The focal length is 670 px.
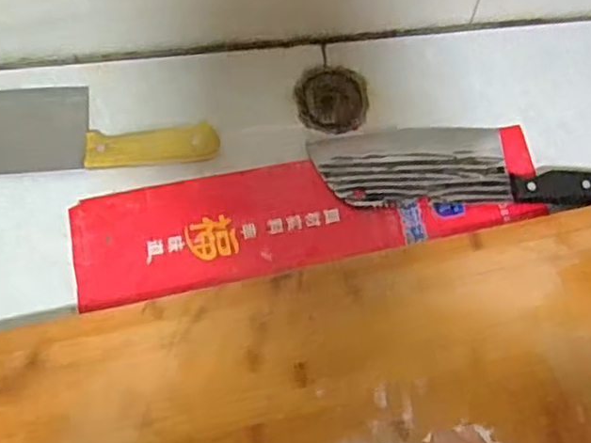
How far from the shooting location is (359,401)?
515 millimetres

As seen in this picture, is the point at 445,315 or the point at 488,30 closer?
the point at 445,315

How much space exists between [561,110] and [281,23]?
27.9 cm

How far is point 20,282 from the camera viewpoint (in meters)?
0.58

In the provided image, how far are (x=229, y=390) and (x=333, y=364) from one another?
3.25 inches

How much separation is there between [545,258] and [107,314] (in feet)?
1.17

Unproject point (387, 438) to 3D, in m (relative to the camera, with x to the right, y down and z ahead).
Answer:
(0.069, 0.164, 0.504)

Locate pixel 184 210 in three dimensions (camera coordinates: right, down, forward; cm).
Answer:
(-9.4, -1.0, 58.6)

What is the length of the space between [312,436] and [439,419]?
0.10 meters

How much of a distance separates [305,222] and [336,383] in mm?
141

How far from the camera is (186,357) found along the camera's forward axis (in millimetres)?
526

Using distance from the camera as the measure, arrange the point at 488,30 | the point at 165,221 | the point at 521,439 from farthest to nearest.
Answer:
the point at 488,30 > the point at 165,221 > the point at 521,439

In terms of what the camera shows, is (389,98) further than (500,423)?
Yes

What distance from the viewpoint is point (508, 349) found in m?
0.52

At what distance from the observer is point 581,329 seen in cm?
52.5

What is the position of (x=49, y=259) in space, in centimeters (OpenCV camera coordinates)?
(-20.5, 3.2, 57.9)

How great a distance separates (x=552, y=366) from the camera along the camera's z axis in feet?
1.69

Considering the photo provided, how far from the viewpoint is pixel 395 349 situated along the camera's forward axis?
52.4 centimetres

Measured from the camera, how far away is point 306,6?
2.111 ft

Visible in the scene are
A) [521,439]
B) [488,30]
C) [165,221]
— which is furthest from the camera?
[488,30]

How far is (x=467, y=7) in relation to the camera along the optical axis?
642mm

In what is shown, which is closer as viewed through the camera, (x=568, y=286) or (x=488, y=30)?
(x=568, y=286)

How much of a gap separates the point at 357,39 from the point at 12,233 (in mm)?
353
